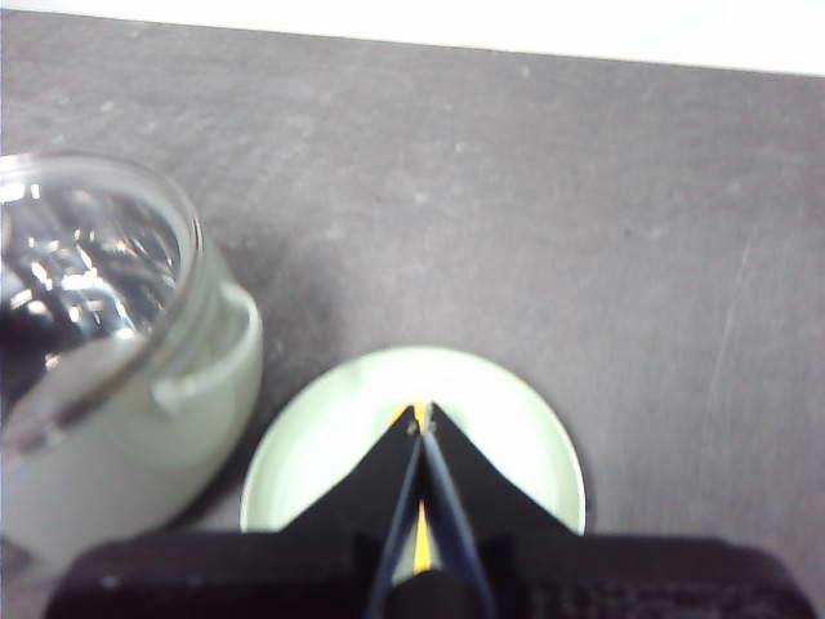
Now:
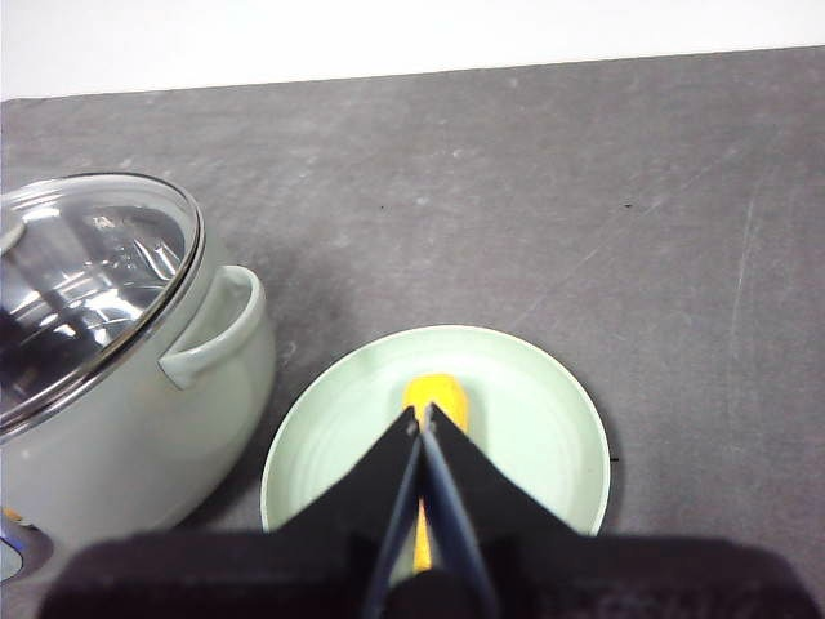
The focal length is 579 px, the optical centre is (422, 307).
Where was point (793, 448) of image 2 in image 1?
[756, 513]
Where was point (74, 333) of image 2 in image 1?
[51, 313]
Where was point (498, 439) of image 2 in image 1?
hidden
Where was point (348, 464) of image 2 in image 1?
[329, 483]
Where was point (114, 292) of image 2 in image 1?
[94, 271]
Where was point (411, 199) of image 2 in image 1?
[410, 194]
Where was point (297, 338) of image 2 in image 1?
[283, 337]
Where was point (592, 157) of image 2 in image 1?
[597, 172]
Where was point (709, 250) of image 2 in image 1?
[701, 294]
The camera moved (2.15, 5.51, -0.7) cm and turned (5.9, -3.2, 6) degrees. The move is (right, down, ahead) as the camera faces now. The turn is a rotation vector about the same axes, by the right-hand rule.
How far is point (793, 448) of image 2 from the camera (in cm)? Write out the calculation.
Match in image 1: (756, 513)
Lens distortion: small
Without the rotation = (756, 513) rotated by (-5.9, 3.2, -6) degrees = (841, 551)
Parallax in y = 551 - 448 = 103 px
Pixels from centre = 551 - 307 = 244 px
Depth = (focal length × move down - pixels from centre × move ahead) / parallax = (579 × 5.51 - 244 × (-0.7)) / 103 = (3190.29 - (-170.8)) / 103 = 3361.09 / 103 = 32.6 cm
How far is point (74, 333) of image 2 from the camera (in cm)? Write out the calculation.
Match in image 1: (51, 313)
Lens distortion: small
Without the rotation = (51, 313) rotated by (-5.9, 3.2, -6) degrees = (97, 408)
Parallax in y = 408 - 333 = 75 px
Pixels from centre = 408 - 307 = 101 px
Depth = (focal length × move down - pixels from centre × move ahead) / parallax = (579 × 5.51 - 101 × (-0.7)) / 75 = (3190.29 - (-70.7)) / 75 = 3260.99 / 75 = 43.5 cm
